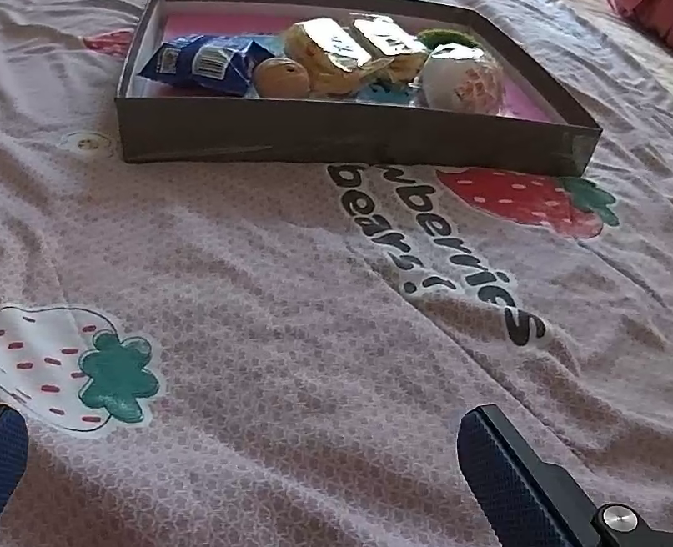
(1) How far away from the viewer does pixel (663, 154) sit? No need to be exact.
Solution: Approx. 37 centimetres
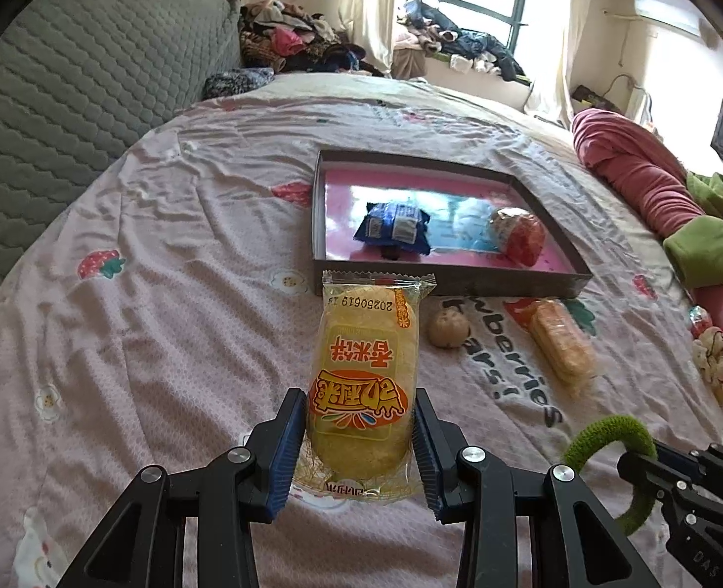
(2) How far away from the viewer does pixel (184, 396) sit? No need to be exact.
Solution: Approx. 16 centimetres
